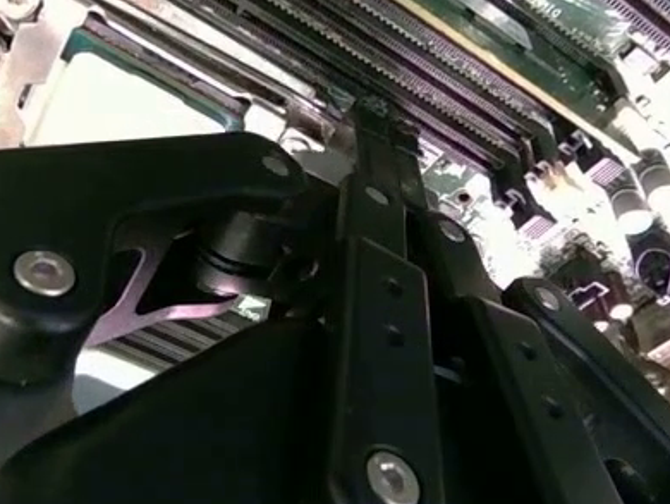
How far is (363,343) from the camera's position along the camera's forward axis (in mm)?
79

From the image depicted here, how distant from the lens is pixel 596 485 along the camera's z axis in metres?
0.08

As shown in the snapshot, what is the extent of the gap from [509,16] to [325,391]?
0.10 metres

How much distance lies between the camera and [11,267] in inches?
2.77

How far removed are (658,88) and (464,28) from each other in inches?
1.89

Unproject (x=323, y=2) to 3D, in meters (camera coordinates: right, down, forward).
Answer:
(-0.002, -0.051, 0.137)

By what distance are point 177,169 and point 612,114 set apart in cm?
8.7

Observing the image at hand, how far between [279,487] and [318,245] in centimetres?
4.7

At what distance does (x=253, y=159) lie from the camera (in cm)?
10.8

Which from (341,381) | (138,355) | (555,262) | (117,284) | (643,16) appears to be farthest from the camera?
(138,355)

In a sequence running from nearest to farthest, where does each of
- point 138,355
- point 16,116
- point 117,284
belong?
1. point 117,284
2. point 16,116
3. point 138,355

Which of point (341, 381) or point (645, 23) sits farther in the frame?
point (645, 23)

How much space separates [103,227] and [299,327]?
0.089ft

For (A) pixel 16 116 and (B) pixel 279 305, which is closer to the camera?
(B) pixel 279 305

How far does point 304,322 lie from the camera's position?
89 mm

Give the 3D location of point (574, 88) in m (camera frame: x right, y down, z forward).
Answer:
(0.047, -0.032, 0.131)

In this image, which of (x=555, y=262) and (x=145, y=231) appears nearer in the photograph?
(x=145, y=231)

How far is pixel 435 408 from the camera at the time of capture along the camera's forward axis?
76 mm

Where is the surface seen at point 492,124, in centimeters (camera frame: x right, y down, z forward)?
(3.6, -2.9, 15.3)

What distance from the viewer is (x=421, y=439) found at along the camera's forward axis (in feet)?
0.23

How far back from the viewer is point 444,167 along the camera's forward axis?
0.552ft

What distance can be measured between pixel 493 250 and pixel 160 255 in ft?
0.36

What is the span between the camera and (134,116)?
0.15 meters
